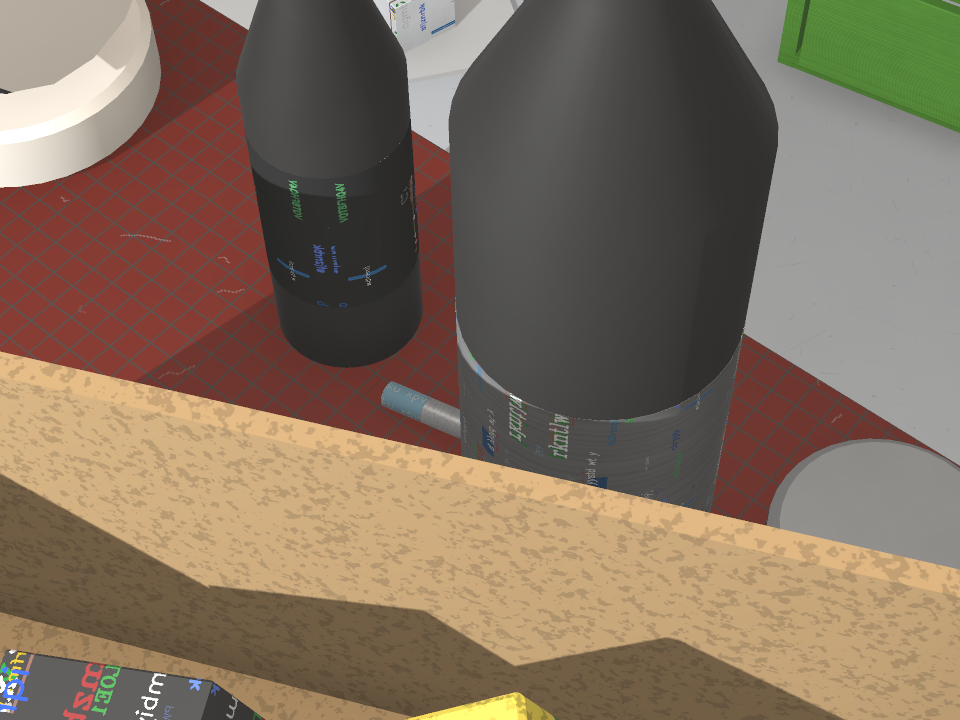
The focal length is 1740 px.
Input: Any idea how far the spot at pixel [379, 71] is from the battery at [422, 408], in inches? Roughly is fine.
Output: About 6 in
Input: What distance is the battery at [422, 408] from the camera at, in inches? Roughly is fine.
Output: About 27 in
Input: Estimate the distance between the camera and the spot at pixel [307, 708]. Use inches. Roughly is fine.
Output: About 24 in
Input: Camera-to-spot at pixel [379, 71] range, in inches? Roughly is fine.
Output: About 23 in
Input: the spot at pixel [686, 291] vs the spot at pixel [215, 561], which is further away
Output: The spot at pixel [215, 561]
Input: Report the depth value at the spot at pixel [641, 642]. Use inches. Roughly is fine.
Output: About 20 in
